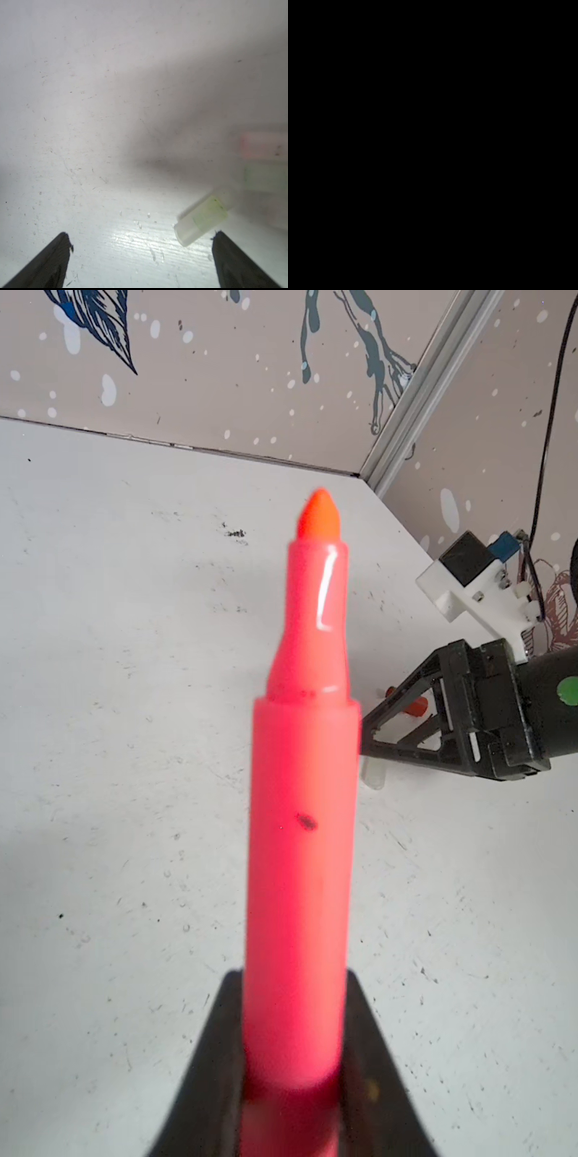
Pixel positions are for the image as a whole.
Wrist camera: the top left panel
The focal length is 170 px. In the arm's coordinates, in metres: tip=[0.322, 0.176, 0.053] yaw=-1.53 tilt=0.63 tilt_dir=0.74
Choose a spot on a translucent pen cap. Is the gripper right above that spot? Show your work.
Translucent pen cap: at (200, 219)
Spot straight below the gripper: (162, 213)
Offset right in the picture ≈ 0.029 m
Offset up in the picture ≈ 0.000 m
Picture right, in the arm's axes = (cos(yaw), sin(yaw)) = (cos(-1.53), sin(-1.53)) = (0.041, -0.999)
Picture up, in the arm's axes = (-sin(yaw), cos(yaw)) = (0.999, 0.041)
Move = offset right * picture right + offset up * picture up = 0.029 * (0.041, -0.999) + 0.000 * (0.999, 0.041) = (0.001, -0.029) m
Goal = tip + move = (0.322, 0.176) + (0.001, -0.029) = (0.323, 0.147) m
Distance to move = sqrt(0.001^2 + (-0.029)^2) = 0.029 m
Lined up (within 0.02 m)? 0.029 >= 0.02, so no
